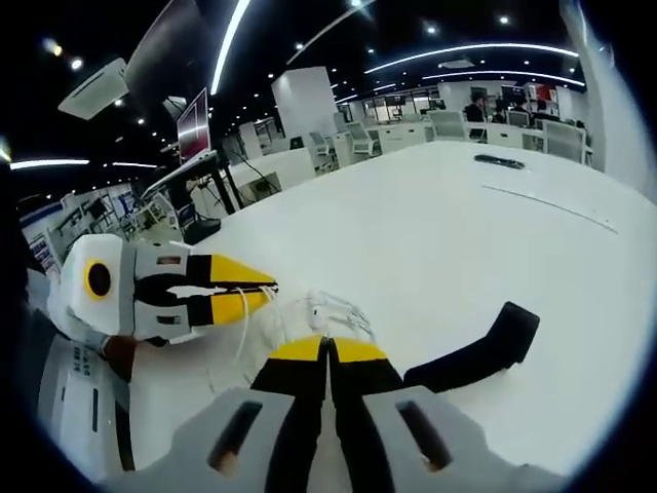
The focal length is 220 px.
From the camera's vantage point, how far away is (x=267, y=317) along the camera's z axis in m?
0.217

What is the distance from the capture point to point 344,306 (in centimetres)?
20.7

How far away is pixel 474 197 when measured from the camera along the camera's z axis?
33.3 cm

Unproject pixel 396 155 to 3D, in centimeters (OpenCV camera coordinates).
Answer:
(28.7, -37.3, 81.9)

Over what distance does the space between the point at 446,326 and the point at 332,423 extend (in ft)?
0.390

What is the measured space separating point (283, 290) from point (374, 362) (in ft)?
0.598

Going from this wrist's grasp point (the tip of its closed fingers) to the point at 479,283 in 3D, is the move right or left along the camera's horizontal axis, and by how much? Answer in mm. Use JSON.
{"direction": "right", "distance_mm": 143}

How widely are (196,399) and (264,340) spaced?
0.312 feet

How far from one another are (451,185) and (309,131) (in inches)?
193.62

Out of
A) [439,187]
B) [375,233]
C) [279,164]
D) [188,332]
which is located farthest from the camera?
[279,164]

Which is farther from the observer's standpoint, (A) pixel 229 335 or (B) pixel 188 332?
(A) pixel 229 335

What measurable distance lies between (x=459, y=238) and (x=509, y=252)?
7.4 cm

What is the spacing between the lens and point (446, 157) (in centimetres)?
63.7

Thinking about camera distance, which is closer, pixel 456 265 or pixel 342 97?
pixel 456 265

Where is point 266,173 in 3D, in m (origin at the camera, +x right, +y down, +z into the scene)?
(-0.633, -0.742, 2.087)

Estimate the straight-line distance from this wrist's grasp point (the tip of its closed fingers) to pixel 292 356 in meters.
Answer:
0.045

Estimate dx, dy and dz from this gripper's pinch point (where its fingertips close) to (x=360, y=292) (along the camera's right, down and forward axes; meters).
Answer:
(0.023, -0.007, 0.090)

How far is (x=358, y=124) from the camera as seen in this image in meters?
3.253

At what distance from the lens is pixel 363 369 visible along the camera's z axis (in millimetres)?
82

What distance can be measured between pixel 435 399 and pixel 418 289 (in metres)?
0.154

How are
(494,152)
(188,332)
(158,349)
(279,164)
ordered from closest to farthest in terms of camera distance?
(188,332)
(158,349)
(494,152)
(279,164)

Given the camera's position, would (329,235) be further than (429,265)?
Yes

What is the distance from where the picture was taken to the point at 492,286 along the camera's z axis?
17.0 cm

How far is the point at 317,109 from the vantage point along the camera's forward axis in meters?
4.493

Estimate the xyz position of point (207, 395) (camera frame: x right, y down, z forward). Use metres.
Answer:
(-0.108, 0.136, 0.138)

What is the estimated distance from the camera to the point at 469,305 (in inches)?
6.37

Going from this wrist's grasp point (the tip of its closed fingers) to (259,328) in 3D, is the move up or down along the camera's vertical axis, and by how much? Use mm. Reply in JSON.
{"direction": "down", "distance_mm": 31}
